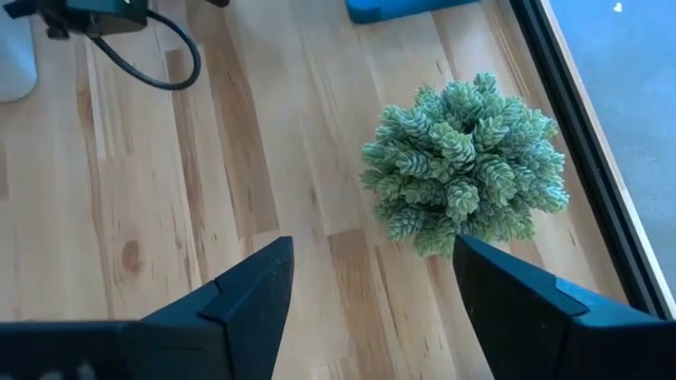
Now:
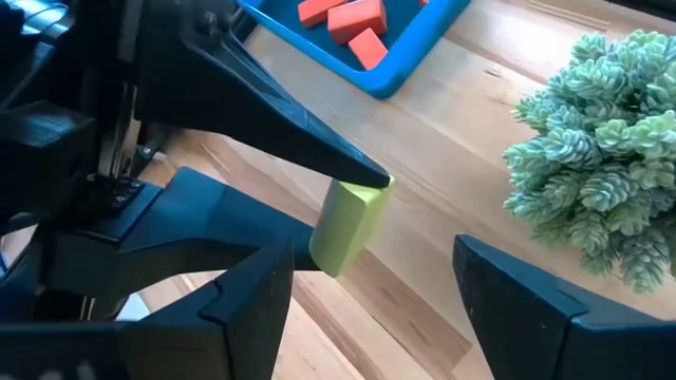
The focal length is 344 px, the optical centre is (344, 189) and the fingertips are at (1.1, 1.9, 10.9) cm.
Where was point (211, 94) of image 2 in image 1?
out of view
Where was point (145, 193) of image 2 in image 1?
out of view
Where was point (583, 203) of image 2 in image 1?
[396, 163]
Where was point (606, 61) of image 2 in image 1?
[479, 93]
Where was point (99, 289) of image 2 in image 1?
out of view
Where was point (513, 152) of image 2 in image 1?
[389, 109]
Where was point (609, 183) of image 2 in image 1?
[416, 159]
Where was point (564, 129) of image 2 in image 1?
[422, 111]
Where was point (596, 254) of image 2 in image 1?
[385, 206]
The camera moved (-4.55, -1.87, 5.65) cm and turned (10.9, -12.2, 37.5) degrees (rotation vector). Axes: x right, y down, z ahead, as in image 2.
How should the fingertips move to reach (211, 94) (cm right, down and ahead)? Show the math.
In image 1: out of view, so can't triangulate
Depth by eye ≈ 8.7 cm
Right of the camera = (x − centre x) × depth / focal length = (211 − 344) × 8.7 / 344 = -3.4 cm
Down from the camera = (y − centre y) × depth / focal length = (94 − 189) × 8.7 / 344 = -2.4 cm
From the fingertips = (right, down, depth) − fingertips = (-3.4, -2.4, 8.7) − (1.1, 1.9, 10.9) = (-4.5, -4.3, -2.2) cm
Would the fingertips close on that exact spot? no
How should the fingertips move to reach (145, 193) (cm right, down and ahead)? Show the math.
In image 1: out of view, so can't triangulate
Depth by eye ≈ 12.0 cm
Right of the camera = (x − centre x) × depth / focal length = (145 − 344) × 12.0 / 344 = -6.9 cm
Down from the camera = (y − centre y) × depth / focal length = (193 − 189) × 12.0 / 344 = 0.1 cm
From the fingertips = (right, down, depth) − fingertips = (-6.9, 0.1, 12.0) − (1.1, 1.9, 10.9) = (-8.0, -1.8, 1.1) cm
Would the fingertips close on that exact spot? no
